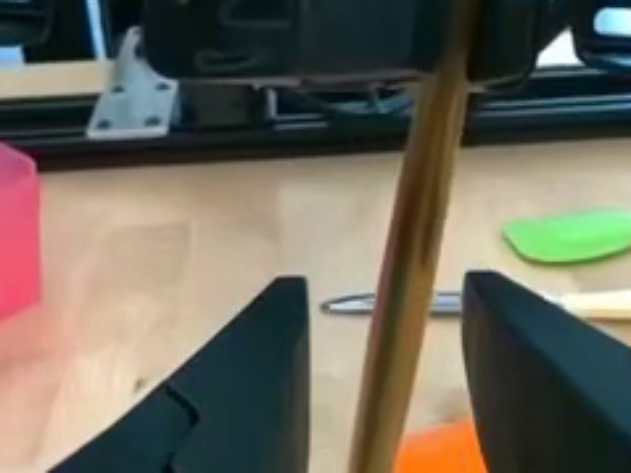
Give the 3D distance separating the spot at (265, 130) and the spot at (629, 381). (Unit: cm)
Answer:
46.9 centimeters.
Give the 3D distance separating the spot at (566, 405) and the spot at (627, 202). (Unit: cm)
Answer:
43.3 centimeters.
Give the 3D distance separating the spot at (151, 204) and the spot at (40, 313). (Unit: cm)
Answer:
10.5 centimeters.
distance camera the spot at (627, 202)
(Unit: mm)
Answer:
479 millimeters.
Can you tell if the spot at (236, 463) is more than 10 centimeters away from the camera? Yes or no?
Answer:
No.
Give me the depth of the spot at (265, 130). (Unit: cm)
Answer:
53.5 centimeters.
